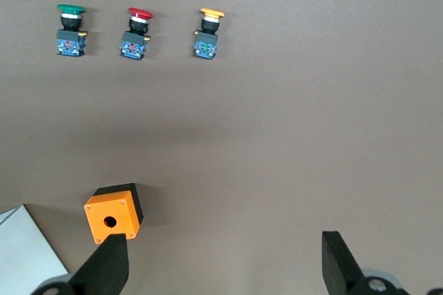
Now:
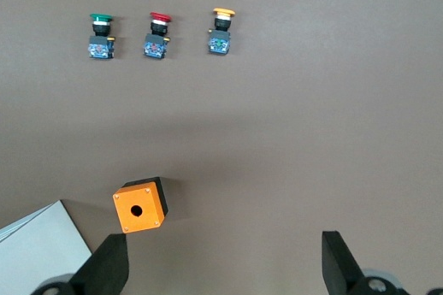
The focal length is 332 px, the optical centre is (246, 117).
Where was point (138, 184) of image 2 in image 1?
[112, 192]
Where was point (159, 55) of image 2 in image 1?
[138, 56]
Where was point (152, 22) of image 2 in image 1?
[131, 19]
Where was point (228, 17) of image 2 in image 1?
[217, 19]
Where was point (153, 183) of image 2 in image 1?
[128, 192]
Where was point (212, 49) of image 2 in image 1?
[197, 53]
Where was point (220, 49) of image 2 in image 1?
[206, 53]
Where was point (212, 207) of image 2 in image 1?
[190, 214]
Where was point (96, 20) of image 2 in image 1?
[65, 13]
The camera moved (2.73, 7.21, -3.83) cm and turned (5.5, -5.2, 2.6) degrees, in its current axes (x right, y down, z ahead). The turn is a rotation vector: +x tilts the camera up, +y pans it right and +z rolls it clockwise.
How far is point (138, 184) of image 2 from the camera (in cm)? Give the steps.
Match in image 1: (112, 192)
Lens distortion: small
With the camera's turn undone = (112, 192) rotated by (-5.5, 5.2, -2.6) degrees = (147, 229)
Shift in y = 229 - 184 = 45 px
Pixels from centre = 229 - 117 = 112 px
Depth = (focal length · move down - pixels from centre · move ahead) / shift = (332 · 7.21 - 112 · (-3.83)) / 45 = (2393.72 - (-428.96)) / 45 = 2822.68 / 45 = 62.7 cm
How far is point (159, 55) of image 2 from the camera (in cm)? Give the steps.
Match in image 1: (138, 56)
Lens distortion: small
With the camera's turn undone = (138, 56) rotated by (-5.5, 5.2, -2.6) degrees = (170, 94)
Shift in y = 94 - 55 = 39 px
Pixels from centre = 94 - 117 = -23 px
Depth = (focal length · move down - pixels from centre · move ahead) / shift = (332 · 7.21 - (-23) · (-3.83)) / 39 = (2393.72 - 88.09) / 39 = 2305.63 / 39 = 59.1 cm
